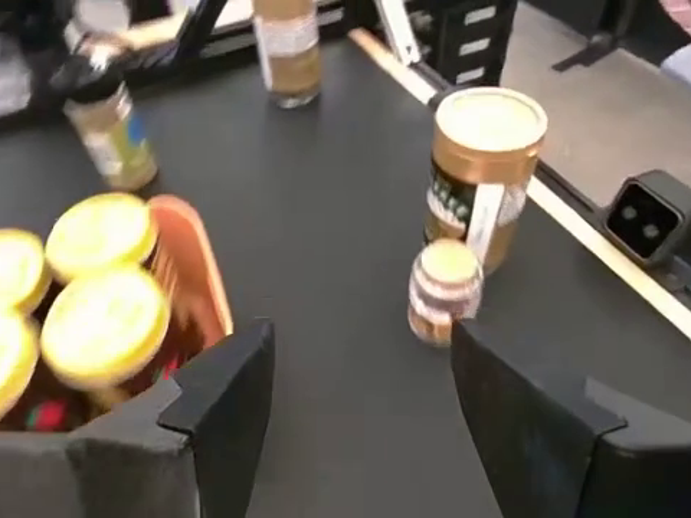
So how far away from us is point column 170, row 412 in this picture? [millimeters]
62 millimeters
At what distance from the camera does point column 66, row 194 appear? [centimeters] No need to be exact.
41 centimeters
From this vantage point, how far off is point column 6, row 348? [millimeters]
175 millimeters
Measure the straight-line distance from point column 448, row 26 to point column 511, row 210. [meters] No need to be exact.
0.45 meters
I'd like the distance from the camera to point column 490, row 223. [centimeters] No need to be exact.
28 centimeters
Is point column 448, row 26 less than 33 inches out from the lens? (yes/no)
yes
